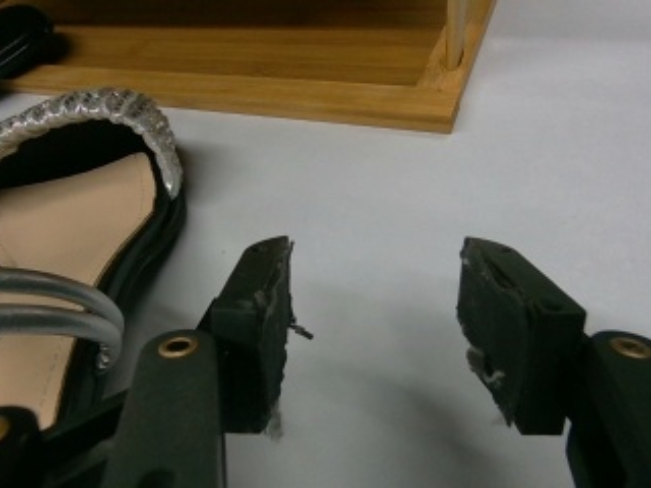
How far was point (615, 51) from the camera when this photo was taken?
0.679ft

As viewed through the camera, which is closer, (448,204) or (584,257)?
(584,257)

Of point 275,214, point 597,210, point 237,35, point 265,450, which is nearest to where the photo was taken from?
point 265,450

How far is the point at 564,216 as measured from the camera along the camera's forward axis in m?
0.156

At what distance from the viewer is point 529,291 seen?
7.3 cm

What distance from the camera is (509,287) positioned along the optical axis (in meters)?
0.077

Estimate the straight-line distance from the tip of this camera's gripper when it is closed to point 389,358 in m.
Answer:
0.038

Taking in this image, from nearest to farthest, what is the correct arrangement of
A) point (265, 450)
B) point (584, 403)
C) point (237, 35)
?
point (584, 403), point (265, 450), point (237, 35)

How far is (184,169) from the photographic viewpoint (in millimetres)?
214

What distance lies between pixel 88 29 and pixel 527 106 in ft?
1.061

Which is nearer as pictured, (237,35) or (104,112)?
(104,112)

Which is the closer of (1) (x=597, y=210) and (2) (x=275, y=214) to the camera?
(1) (x=597, y=210)

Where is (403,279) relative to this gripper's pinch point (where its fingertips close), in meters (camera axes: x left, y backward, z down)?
(-0.016, -0.041, 0.004)

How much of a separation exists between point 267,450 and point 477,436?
59mm

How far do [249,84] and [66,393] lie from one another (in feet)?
0.588

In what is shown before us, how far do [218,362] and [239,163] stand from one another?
0.493 ft

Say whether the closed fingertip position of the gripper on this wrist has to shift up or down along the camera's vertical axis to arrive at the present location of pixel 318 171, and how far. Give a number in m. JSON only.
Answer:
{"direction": "up", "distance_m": 0.040}

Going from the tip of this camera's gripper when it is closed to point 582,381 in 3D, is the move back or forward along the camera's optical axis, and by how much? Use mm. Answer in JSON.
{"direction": "back", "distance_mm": 46}

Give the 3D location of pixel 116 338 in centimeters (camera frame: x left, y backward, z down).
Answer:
(4.9, -10.4, 2.2)

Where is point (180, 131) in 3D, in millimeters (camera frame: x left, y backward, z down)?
(77, -235, -60)

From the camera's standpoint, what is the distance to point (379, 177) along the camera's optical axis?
18.5cm

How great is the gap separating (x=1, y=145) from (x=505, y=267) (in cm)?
18.8

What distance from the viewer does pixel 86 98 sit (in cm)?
17.0

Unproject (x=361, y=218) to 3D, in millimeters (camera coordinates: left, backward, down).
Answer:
(-14, -174, -10)

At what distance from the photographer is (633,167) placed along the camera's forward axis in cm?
16.3

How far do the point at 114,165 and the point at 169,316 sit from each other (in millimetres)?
82

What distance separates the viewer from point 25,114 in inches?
6.67
